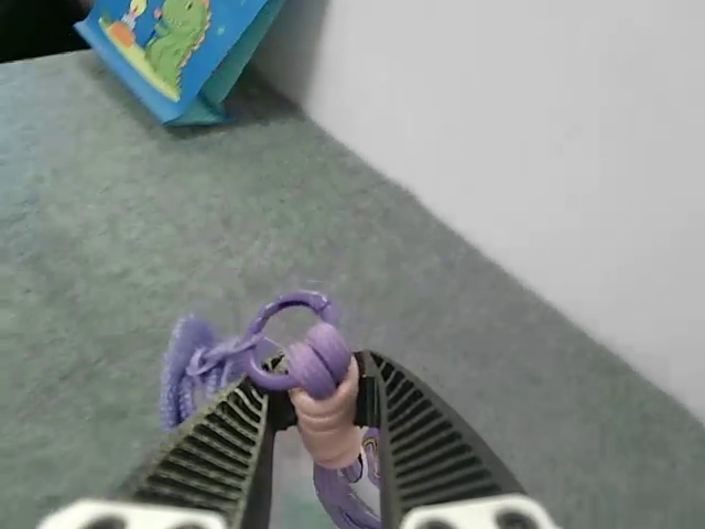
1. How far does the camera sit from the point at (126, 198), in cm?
around 44.4 cm
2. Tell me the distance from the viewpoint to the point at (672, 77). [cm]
around 33.5 cm
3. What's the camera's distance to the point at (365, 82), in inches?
around 19.8 in
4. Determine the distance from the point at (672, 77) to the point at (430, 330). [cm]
around 25.0 cm
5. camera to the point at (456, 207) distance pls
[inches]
around 19.6 in
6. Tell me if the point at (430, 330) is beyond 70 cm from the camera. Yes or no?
no
